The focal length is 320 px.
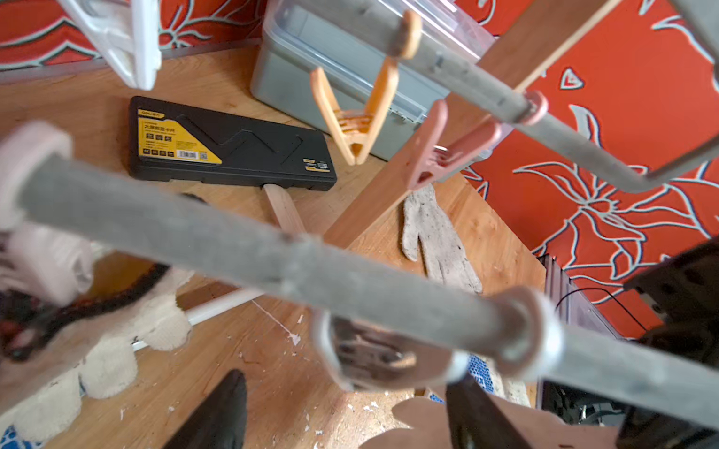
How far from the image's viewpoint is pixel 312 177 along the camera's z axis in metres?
0.423

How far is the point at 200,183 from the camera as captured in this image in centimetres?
34.9

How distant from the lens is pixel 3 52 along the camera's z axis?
0.281m

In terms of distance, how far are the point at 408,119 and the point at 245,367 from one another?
0.373 m

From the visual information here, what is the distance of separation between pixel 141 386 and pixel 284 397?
121 mm

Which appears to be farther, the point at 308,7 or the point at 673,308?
the point at 673,308

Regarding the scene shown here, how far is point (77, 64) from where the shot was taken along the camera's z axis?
0.337 meters

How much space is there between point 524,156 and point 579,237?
8.47 inches

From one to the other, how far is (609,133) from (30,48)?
87.8 centimetres

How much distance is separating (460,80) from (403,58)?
2.5 cm

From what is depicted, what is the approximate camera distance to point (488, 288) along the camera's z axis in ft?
1.909

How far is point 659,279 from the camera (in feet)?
0.632

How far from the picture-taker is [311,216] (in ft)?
1.386

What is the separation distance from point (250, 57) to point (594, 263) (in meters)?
0.832

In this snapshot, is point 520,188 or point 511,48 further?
point 520,188

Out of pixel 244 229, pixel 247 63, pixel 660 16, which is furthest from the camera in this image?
pixel 660 16

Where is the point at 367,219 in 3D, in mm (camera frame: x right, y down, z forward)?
(6, -5, 277)

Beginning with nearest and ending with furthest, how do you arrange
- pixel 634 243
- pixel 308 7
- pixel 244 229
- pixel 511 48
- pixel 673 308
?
pixel 244 229, pixel 308 7, pixel 511 48, pixel 673 308, pixel 634 243

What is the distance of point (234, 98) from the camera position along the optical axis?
0.433 metres

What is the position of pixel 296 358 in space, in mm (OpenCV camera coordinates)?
(-65, 128, 329)

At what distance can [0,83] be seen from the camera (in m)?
0.279

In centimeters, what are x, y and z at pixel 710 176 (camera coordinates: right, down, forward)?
(61.9, -8.2, 58.6)
